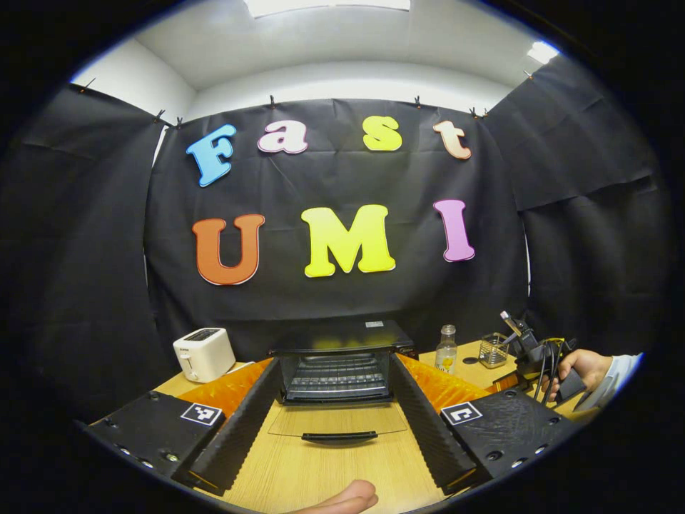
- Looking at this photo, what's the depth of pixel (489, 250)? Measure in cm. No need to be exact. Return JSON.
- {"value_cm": 82}
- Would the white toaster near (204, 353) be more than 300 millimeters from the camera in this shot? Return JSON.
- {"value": true}
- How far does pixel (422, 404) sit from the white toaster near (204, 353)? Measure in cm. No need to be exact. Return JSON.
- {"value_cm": 64}
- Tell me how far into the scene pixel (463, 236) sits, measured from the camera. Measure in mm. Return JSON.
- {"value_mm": 822}
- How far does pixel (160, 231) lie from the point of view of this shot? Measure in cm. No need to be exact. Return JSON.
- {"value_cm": 68}
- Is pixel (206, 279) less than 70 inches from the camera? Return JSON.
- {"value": true}
